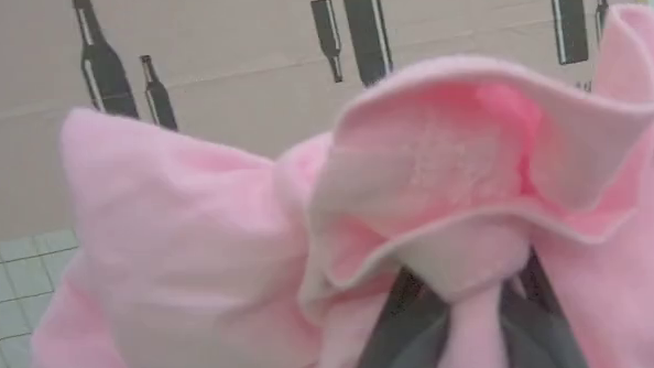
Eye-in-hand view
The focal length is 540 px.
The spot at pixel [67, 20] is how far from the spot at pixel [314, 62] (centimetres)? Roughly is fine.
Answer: 29 centimetres
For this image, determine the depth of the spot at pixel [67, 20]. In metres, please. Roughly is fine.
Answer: 0.72 metres
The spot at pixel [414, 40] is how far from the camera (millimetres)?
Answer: 698 millimetres
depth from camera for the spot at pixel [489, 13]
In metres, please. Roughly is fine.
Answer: 0.69 metres
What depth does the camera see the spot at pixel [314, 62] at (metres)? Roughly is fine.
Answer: 0.71 metres
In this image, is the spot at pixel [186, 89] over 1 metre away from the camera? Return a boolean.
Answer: false
